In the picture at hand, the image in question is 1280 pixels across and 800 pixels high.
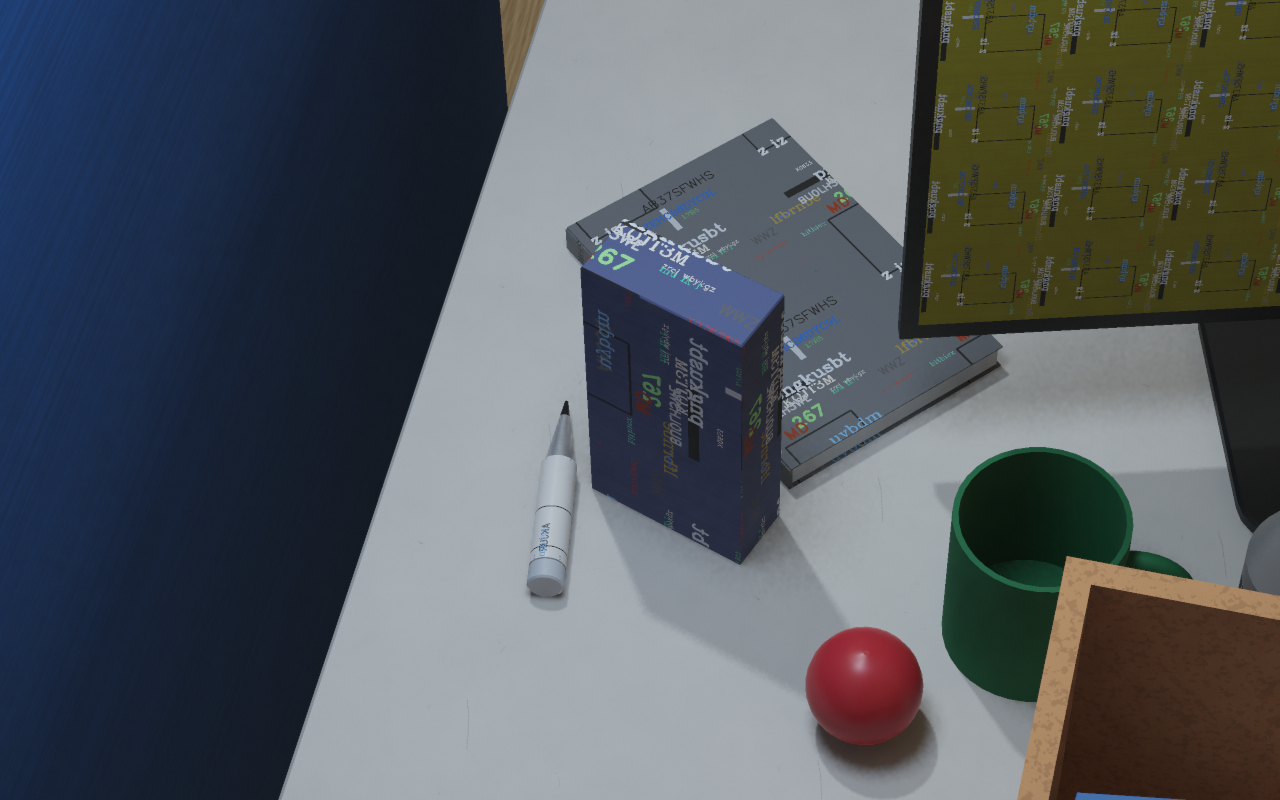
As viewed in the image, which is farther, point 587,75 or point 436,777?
point 587,75

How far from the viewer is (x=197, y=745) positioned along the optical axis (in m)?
1.802

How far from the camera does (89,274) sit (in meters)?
1.489

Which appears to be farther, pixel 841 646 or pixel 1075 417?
pixel 1075 417

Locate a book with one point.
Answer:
(825, 284)

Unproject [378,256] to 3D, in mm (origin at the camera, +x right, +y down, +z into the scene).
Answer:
(-169, -93, 2047)

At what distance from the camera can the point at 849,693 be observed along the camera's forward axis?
4.920ft

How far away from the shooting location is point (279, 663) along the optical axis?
1.958 m

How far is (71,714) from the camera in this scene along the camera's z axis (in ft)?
5.136

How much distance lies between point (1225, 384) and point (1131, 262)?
142 millimetres

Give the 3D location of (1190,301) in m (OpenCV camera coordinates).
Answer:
(0.274, -0.049, 1.575)

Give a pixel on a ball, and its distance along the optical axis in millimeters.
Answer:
(864, 685), 1498 millimeters

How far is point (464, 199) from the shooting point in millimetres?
2277

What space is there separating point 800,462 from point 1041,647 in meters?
0.178

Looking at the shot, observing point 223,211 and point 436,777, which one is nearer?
point 436,777

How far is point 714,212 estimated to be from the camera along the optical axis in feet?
5.688

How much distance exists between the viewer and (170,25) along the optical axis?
5.087ft

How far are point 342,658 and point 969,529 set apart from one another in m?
0.317

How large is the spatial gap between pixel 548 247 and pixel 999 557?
31.9 cm
